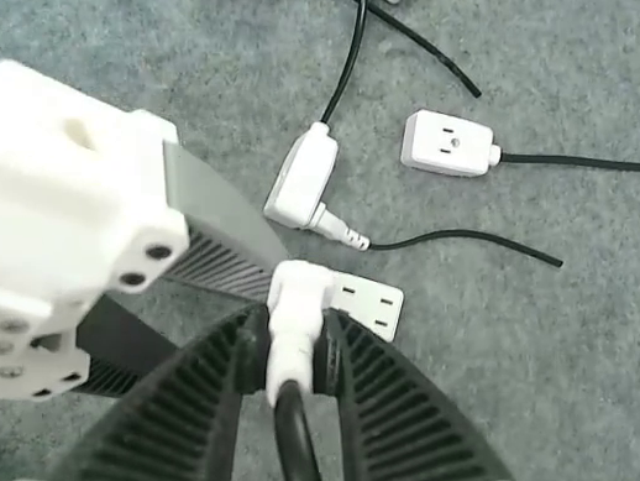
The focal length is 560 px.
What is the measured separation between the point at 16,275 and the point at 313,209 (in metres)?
0.195

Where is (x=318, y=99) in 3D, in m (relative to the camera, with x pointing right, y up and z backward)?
(-0.001, 0.081, -0.321)

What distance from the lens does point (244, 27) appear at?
1.026ft

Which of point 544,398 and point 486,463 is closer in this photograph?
point 486,463

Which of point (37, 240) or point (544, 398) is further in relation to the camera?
point (544, 398)

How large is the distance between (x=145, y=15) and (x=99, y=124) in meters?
0.220

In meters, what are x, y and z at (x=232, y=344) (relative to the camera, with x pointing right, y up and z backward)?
(-0.017, -0.020, -0.108)

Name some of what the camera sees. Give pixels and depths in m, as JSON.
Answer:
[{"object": "white plug", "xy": [295, 340], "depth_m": 0.113}, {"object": "grey counter", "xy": [617, 359], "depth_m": 0.356}, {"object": "white socket block", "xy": [367, 304], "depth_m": 0.300}, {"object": "loose plug", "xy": [305, 179], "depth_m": 0.287}]

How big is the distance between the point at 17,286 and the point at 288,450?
0.185 feet

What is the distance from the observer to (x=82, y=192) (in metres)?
0.098

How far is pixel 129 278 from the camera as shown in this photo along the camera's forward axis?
0.117 metres

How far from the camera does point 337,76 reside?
1.065ft

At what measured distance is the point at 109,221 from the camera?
10.4 centimetres

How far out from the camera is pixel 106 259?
107mm

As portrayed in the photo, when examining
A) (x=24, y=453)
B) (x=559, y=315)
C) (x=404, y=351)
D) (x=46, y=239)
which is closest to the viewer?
(x=46, y=239)

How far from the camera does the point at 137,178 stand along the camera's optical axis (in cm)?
11.0

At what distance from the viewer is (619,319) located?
0.359 metres

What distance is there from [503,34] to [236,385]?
32.5 cm
